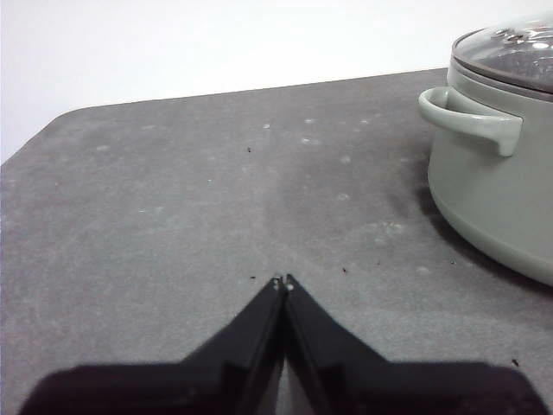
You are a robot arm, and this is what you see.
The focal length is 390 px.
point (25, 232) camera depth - 38.8 centimeters
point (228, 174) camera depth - 45.8 centimeters
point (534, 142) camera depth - 22.4 centimeters
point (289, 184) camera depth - 42.6 centimeters
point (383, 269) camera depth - 30.4 centimeters
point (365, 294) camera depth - 28.4 centimeters
